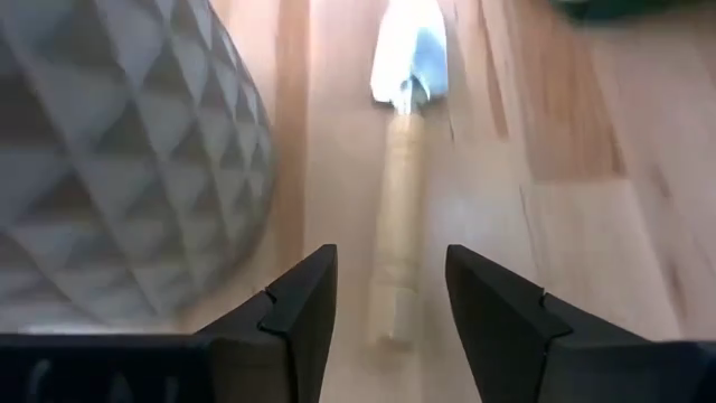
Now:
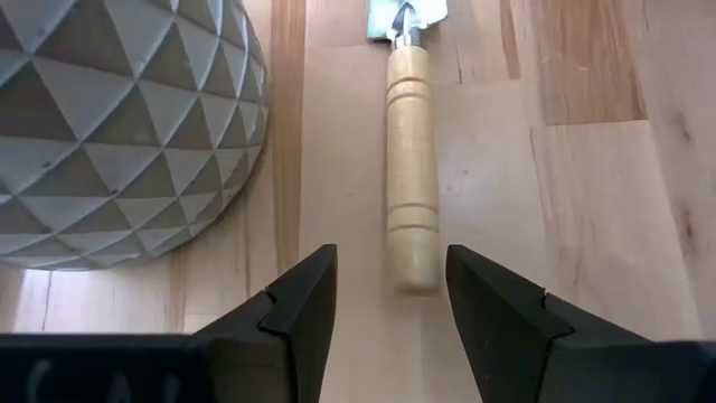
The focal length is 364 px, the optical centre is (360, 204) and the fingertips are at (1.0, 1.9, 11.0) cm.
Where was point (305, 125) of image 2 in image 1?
[309, 178]
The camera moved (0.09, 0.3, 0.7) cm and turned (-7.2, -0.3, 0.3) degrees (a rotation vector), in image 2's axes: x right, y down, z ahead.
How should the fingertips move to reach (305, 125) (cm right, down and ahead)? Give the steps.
Same point in image 1: (309, 178)
Lens distortion: small
With the camera's turn undone = (309, 178) rotated by (7.2, 0.3, -0.3) degrees = (310, 132)
Parallax in y = 132 - 125 = 7 px, too small to triangulate
Estimated depth ≈ 15.0 cm
Right of the camera = (x - centre x) · depth / focal length = (305 - 360) · 15.0 / 364 = -2.3 cm
Down from the camera = (y - centre y) · depth / focal length = (125 - 204) · 15.0 / 364 = -3.3 cm
From the fingertips = (right, down, depth) - fingertips = (-2.3, -3.3, 15.0) - (1.0, 1.9, 11.0) = (-3.3, -5.2, 4.0) cm
Would closing now pinch that exact spot? no
